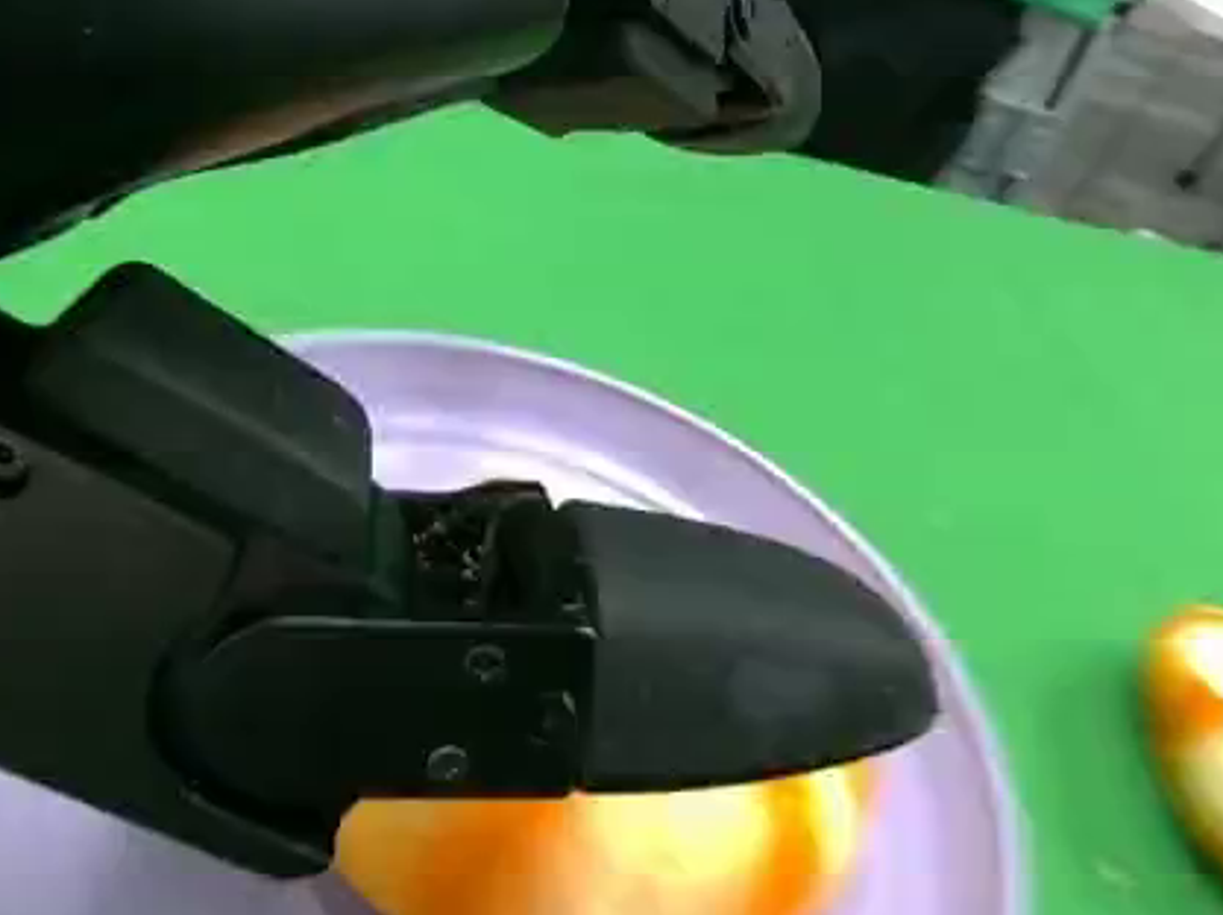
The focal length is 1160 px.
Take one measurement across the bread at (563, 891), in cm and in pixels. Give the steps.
Real size ≈ 7.4 cm
Edges: (376, 906), (847, 870)
Apparent size = √((847 - 376)² + (906 - 870)²) = 472 px
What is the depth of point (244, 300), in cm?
32.0
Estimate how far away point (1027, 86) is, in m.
0.911
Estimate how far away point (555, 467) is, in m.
0.285
